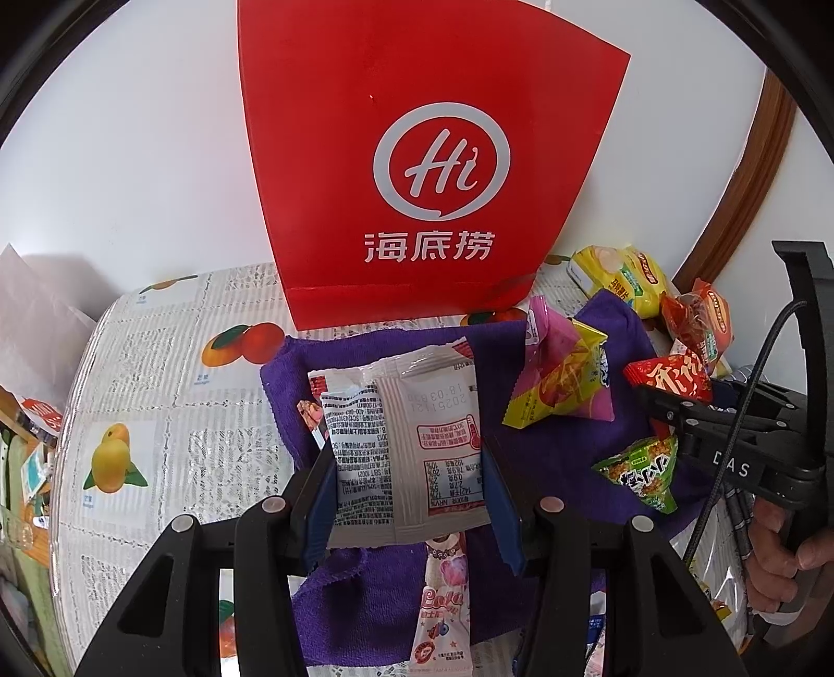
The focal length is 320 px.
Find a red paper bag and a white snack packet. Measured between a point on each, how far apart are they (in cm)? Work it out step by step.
Red paper bag: pixel (417, 157), depth ≈ 15.7 cm
White snack packet: pixel (407, 448), depth ≈ 10.7 cm
Difference across the image ≈ 14.7 cm
Depth difference = 15.7 - 10.7 = 5.0 cm
Distance = sqrt(difference across the image^2 + depth difference^2) = sqrt(14.7^2 + 5.0^2) = 15.5 cm
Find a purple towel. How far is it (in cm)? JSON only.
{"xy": [548, 448], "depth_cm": 22.4}
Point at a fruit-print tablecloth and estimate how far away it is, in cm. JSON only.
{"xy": [157, 396], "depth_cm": 21.6}
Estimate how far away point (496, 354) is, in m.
0.25
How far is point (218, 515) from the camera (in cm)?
17.2
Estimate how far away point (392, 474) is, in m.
0.10
